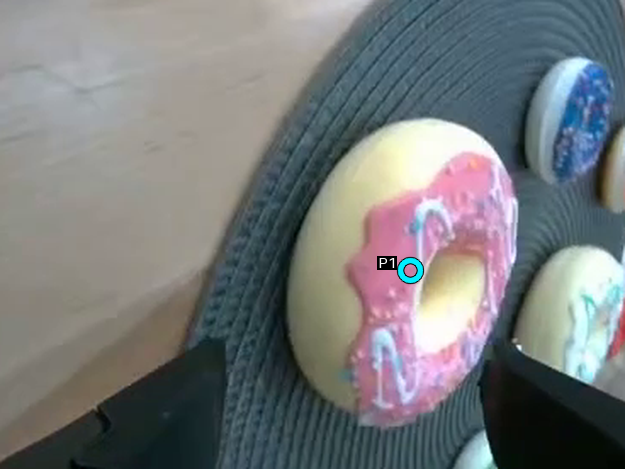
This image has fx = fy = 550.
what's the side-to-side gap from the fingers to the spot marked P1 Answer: right by 0.5 inches
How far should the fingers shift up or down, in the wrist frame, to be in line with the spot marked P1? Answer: up by 0.5 inches
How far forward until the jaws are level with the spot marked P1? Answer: 1.1 inches
